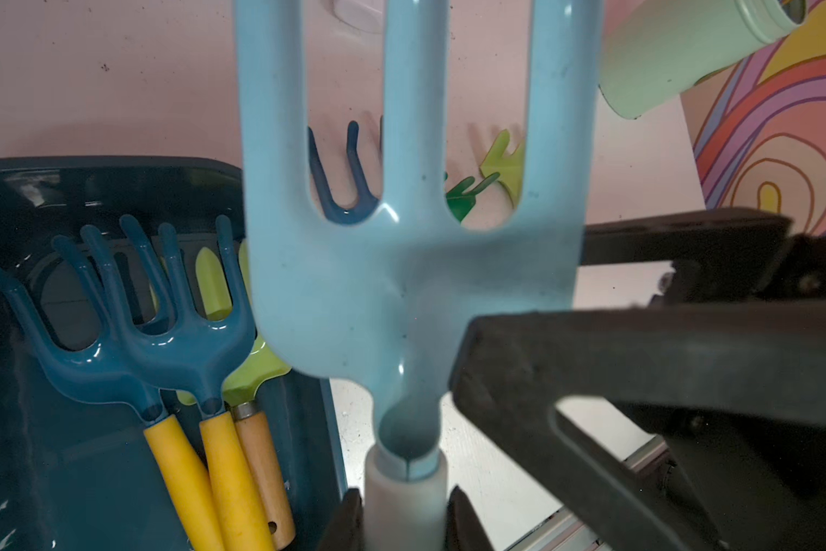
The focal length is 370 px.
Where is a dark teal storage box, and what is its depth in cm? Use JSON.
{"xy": [45, 537], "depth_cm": 19.5}
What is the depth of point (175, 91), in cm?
24.8
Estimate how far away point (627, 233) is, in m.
0.102
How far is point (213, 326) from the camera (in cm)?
22.7
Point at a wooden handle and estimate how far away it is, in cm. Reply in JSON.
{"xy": [252, 428], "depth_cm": 22.7}
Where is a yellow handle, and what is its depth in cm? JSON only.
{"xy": [183, 471], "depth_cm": 21.1}
